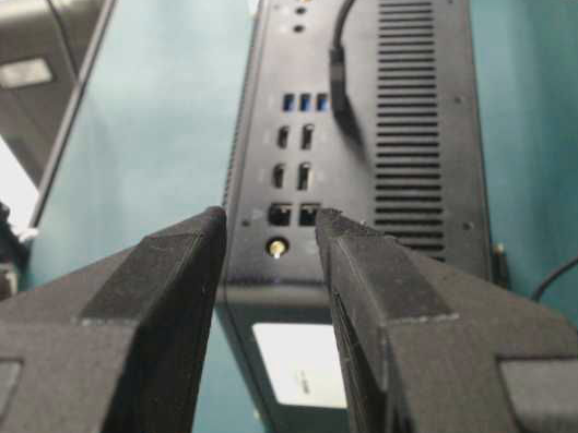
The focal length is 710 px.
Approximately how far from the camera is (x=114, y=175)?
0.576m

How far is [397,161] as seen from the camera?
32.2 cm

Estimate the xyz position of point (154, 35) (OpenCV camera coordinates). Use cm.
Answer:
(-12.8, -17.3, 67.4)

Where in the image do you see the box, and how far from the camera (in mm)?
[356,176], 321 mm

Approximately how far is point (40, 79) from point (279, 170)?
0.989m

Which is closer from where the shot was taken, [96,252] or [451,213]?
[451,213]

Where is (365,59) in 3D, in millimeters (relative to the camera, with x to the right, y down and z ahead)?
(39, -79, 359)

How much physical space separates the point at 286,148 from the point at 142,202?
0.807 ft

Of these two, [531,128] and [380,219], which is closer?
[380,219]

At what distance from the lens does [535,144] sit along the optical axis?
0.535m

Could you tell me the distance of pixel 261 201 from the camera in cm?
32.1

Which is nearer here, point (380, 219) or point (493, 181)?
point (380, 219)

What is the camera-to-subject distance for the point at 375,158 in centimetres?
32.6

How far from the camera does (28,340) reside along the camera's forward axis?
8.1 cm

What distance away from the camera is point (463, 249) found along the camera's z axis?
294 mm

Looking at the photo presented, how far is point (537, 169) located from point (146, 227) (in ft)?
0.961

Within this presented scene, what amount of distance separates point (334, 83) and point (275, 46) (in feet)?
0.195

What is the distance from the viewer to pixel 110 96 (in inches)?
24.94
